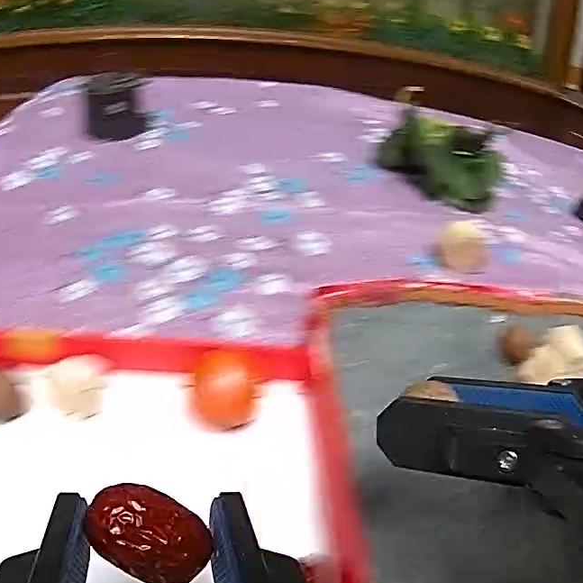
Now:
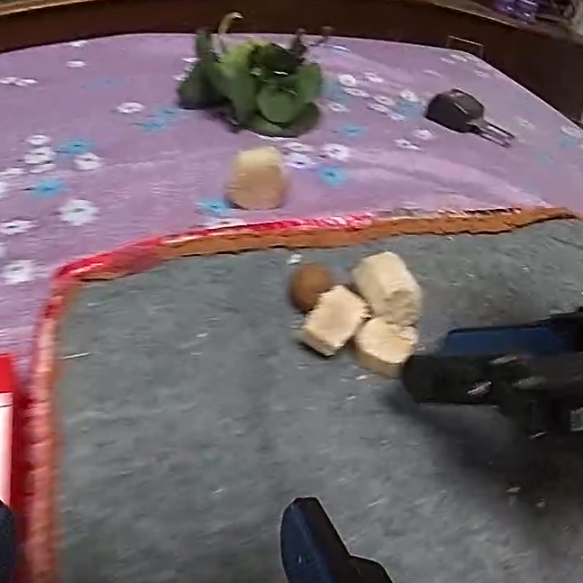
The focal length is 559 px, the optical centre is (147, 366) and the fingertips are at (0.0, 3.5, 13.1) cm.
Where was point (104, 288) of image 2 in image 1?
[355, 313]
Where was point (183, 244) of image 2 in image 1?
[414, 290]
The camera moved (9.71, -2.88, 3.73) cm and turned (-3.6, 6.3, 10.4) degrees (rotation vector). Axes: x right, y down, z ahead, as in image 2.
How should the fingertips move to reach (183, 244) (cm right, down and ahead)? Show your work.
Match in image 1: (414, 290)
Lens distortion: too large to triangulate
Estimated depth ≈ 28.2 cm
Right of the camera = (x - centre x) * depth / focal length = (183 - 147) * 28.2 / 559 = 1.8 cm
Down from the camera = (y - centre y) * depth / focal length = (244 - 366) * 28.2 / 559 = -6.2 cm
Offset = (right, down, depth) - fingertips = (1.8, -6.2, 28.2) - (0.0, 3.5, 13.1) = (1.8, -9.7, 15.1) cm
If I closed now, would that point be between the fingertips? no
